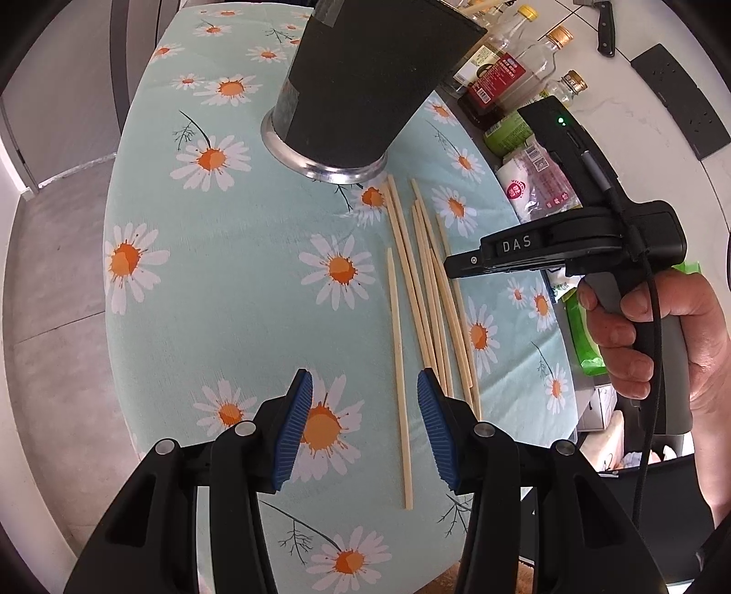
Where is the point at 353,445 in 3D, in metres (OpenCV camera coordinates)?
(-0.009, 0.087, 0.161)

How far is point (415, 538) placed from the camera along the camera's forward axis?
0.513 feet

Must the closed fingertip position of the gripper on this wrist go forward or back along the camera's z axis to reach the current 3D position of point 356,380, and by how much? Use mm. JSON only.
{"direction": "forward", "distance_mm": 44}

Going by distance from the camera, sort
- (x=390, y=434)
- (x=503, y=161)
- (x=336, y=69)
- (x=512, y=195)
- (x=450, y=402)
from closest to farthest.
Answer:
(x=450, y=402), (x=336, y=69), (x=390, y=434), (x=512, y=195), (x=503, y=161)

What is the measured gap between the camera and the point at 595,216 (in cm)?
9.1

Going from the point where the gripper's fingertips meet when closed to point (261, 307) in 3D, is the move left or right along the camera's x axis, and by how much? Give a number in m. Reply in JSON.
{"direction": "left", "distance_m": 0.063}

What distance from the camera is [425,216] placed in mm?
241

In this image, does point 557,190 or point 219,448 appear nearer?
point 219,448

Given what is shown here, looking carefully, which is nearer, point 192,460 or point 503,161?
point 192,460

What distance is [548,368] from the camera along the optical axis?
27.7cm

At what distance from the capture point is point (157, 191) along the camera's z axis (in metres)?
0.144

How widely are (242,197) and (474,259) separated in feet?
0.565

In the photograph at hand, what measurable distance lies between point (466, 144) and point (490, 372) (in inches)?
11.85

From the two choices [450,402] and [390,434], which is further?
[390,434]

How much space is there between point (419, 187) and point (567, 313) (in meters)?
0.286

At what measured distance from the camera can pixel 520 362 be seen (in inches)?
10.00

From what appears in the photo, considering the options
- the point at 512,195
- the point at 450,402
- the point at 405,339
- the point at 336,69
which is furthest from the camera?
the point at 512,195

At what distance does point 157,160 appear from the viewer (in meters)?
0.147

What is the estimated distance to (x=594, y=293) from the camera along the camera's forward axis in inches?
5.01

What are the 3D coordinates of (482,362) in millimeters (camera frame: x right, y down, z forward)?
(100, 49, 229)

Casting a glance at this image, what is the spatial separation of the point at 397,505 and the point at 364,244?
191mm

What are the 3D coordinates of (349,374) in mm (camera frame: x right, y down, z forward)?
(-11, 43, 174)

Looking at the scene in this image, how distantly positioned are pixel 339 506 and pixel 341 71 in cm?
26.5

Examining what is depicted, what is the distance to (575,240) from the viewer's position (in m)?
0.101

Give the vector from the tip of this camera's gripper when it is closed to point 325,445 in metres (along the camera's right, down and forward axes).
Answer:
(-0.025, 0.049, 0.023)

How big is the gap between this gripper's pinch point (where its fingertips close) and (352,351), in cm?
4.9
